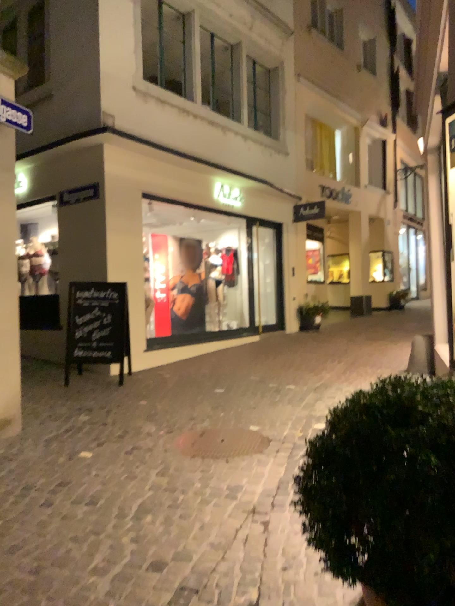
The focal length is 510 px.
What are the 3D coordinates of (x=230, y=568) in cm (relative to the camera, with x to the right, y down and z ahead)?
(1, 121, 225)

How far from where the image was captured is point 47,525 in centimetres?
263

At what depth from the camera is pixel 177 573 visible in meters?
2.22

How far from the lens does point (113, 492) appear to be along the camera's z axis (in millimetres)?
3029

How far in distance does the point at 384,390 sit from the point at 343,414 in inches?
4.9

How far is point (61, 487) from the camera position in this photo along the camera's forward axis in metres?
3.10

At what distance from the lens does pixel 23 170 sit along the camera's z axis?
15.8ft

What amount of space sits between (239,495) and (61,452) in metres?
1.48

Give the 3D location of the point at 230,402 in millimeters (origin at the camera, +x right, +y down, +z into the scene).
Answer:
(33, 1037, 4953)

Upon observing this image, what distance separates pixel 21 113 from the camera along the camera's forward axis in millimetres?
4062

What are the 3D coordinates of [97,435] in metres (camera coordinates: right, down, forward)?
(-1.04, 1.12, 4.07)

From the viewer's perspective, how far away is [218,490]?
3.05 meters

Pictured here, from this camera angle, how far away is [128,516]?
2.73 m

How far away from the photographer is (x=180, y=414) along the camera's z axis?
4.63 m
